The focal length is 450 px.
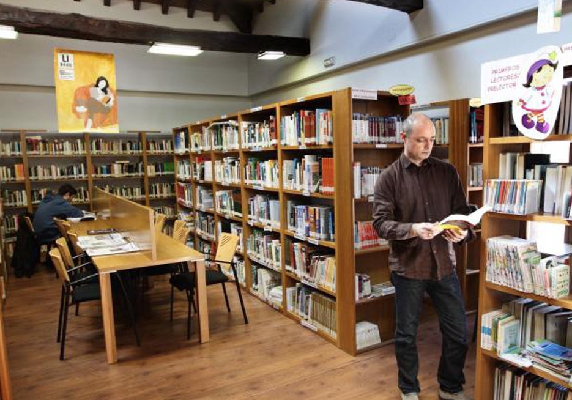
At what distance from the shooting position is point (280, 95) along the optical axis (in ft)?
29.2

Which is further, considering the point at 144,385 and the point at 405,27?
the point at 405,27

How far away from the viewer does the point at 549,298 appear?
2.29 meters

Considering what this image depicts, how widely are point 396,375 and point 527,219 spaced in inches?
63.6

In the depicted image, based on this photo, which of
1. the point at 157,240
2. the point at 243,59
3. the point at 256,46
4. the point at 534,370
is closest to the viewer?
the point at 534,370

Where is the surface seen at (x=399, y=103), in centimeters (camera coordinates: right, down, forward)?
(101, -85, 399)

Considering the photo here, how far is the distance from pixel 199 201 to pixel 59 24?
313 cm

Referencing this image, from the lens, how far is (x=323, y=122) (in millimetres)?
3873

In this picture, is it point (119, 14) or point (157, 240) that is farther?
point (119, 14)

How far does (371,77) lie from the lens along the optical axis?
6210mm

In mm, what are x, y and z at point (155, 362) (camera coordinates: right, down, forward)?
(-1104, 1380, 3797)

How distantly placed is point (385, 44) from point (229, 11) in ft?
15.1

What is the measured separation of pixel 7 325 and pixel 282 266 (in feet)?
9.81

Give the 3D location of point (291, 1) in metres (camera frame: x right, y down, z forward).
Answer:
(0.10, -3.47, 7.99)

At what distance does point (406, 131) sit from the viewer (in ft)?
8.87

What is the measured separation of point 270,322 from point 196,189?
359cm

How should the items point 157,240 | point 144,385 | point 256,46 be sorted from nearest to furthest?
point 144,385
point 157,240
point 256,46

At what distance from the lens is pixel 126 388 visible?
338 cm

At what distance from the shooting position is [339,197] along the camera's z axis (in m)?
3.75

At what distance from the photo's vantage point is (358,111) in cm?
394

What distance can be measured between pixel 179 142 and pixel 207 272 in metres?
4.49

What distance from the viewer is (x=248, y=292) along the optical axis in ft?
18.6

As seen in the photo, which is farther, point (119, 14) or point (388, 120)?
point (119, 14)
